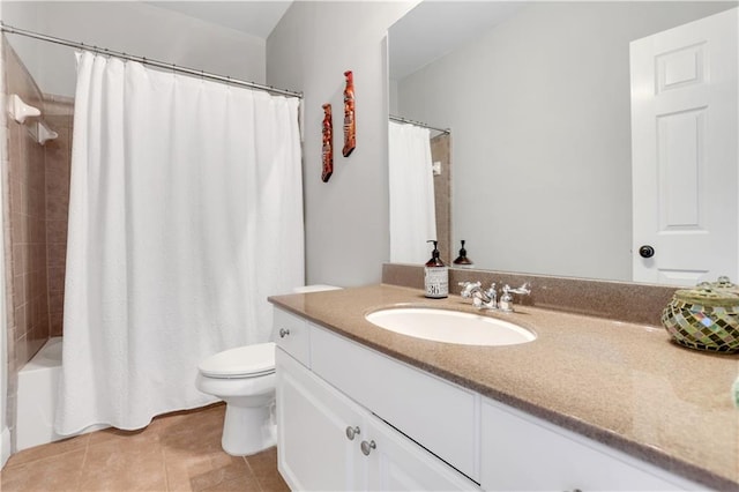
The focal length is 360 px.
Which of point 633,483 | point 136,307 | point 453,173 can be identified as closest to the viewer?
point 633,483

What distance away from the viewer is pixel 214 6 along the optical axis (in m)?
2.57

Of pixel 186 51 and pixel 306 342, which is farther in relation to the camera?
pixel 186 51

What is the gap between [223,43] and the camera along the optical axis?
9.34 feet

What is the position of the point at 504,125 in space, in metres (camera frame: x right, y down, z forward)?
(0.43, -0.39, 1.14)

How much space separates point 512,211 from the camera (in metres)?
1.14

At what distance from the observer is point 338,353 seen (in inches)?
37.3

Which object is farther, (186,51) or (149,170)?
(186,51)

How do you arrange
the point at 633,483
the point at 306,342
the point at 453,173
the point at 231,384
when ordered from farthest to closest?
the point at 231,384, the point at 453,173, the point at 306,342, the point at 633,483

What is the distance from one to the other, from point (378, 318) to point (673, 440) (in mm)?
809

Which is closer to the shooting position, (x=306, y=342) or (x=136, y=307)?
(x=306, y=342)

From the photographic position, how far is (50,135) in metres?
2.17

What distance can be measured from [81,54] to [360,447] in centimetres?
229

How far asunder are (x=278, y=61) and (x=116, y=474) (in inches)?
108

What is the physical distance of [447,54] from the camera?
51.8 inches

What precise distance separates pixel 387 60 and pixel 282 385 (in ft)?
4.68

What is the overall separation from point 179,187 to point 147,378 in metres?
1.05

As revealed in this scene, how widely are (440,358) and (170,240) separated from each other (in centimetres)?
185

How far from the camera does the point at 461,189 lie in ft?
4.27

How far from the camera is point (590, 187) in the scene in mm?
938

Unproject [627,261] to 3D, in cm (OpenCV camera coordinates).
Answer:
(64, 4, 88)

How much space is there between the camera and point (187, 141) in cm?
206

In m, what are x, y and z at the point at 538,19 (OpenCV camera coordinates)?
(0.50, -0.67, 1.05)
